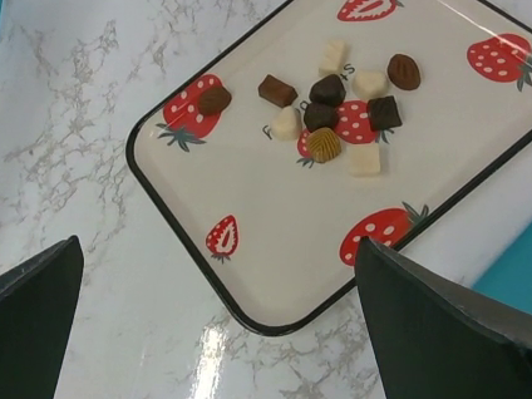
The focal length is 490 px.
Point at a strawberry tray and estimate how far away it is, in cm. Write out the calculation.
Location: (250, 185)
Edge pixels: (188, 250), (492, 5)
Apparent span = √((492 - 188)² + (250 - 5)²) = 390 px
Physical span ≈ 35.4 cm
Depth = focal length × physical span / apparent span = 490 × 35.4 / 390 = 44.5 cm
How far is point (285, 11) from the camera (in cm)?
51.0
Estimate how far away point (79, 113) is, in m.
0.562
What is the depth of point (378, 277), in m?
0.129
